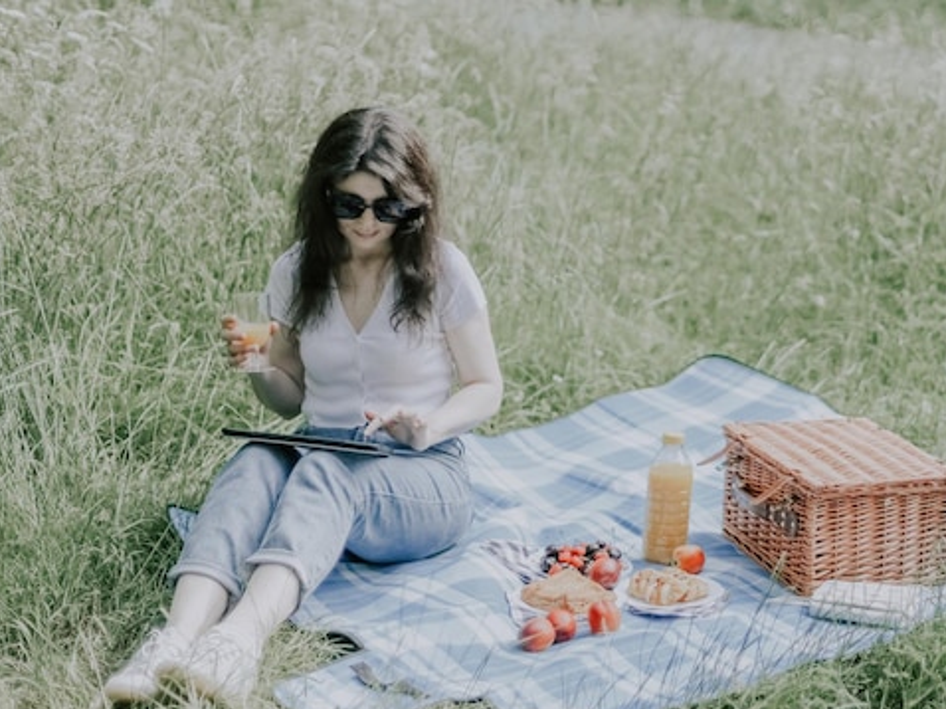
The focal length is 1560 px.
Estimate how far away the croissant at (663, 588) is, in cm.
412.1
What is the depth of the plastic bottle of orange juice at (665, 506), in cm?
446.1
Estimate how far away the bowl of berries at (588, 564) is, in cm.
432.0
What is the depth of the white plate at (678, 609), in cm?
408.6
